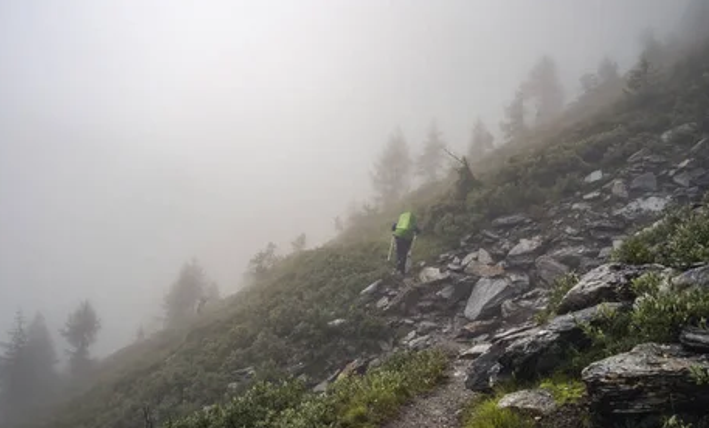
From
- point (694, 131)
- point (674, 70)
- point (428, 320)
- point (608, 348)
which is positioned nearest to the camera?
point (608, 348)

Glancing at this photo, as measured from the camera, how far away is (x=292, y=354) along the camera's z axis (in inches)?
735

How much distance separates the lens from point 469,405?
8679 mm

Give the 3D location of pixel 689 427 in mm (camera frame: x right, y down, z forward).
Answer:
(3866, 2474, 5073)

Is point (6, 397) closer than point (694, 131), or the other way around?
point (694, 131)

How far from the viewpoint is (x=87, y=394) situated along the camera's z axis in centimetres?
2942

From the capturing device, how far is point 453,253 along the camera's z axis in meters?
21.9

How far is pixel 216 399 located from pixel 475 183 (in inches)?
769

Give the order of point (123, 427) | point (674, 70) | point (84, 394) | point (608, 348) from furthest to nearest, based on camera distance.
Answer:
point (674, 70), point (84, 394), point (123, 427), point (608, 348)

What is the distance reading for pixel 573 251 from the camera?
1829 cm

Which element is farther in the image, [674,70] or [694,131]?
[674,70]

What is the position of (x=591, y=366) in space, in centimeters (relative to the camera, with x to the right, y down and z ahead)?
(357, 232, 648)

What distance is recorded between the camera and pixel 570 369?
7774 millimetres

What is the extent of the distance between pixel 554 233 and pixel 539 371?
13.7 meters

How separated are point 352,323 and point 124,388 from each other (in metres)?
17.7

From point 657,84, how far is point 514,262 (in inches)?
1016

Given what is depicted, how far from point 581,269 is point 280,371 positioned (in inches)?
521

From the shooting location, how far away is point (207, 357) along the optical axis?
22.2 metres

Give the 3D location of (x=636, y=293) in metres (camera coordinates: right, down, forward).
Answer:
(5.70, 1.62, 8.71)

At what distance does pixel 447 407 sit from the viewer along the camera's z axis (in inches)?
355

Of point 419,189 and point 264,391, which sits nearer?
point 264,391

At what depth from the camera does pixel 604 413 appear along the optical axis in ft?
19.9

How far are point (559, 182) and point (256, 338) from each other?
19351 mm
